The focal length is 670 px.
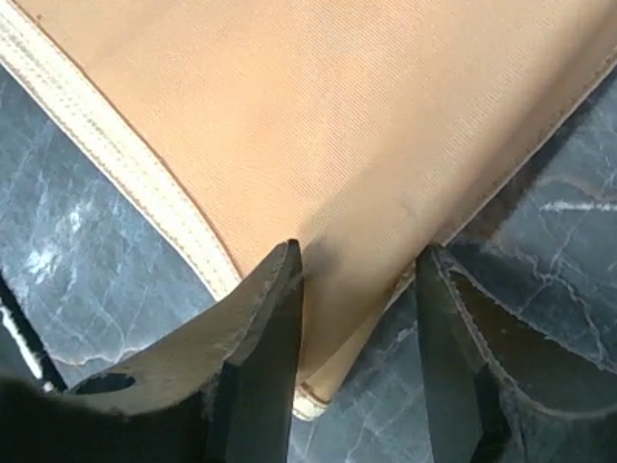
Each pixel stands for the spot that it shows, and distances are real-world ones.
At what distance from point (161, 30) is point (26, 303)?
9.9 centimetres

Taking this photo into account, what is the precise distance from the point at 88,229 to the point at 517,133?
131 millimetres

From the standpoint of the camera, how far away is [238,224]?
0.576 ft

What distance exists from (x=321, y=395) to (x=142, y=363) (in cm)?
8.8

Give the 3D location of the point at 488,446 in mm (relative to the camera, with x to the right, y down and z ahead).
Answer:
(19, 23, 70)

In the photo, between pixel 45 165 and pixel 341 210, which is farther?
pixel 45 165

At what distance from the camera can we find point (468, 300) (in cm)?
10.6

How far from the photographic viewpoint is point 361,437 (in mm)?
166

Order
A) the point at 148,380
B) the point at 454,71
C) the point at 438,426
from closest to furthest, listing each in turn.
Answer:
1. the point at 148,380
2. the point at 438,426
3. the point at 454,71

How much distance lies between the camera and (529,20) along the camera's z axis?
130 millimetres

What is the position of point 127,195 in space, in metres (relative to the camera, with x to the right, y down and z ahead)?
(-0.051, -0.011, 0.194)

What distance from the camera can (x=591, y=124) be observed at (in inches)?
5.20

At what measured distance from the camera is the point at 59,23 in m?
0.20

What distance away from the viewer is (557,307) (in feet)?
0.46

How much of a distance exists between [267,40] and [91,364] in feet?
0.37

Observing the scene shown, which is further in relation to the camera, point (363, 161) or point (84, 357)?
point (84, 357)

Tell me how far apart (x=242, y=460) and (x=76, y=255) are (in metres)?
0.14

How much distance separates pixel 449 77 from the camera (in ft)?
0.46

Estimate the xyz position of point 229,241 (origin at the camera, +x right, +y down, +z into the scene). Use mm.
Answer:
(-20, 2, 178)

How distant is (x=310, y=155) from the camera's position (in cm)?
16.1

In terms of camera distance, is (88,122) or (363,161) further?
(88,122)

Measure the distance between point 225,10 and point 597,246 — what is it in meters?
0.11

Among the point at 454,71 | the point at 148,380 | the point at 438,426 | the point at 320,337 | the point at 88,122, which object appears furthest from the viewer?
the point at 88,122
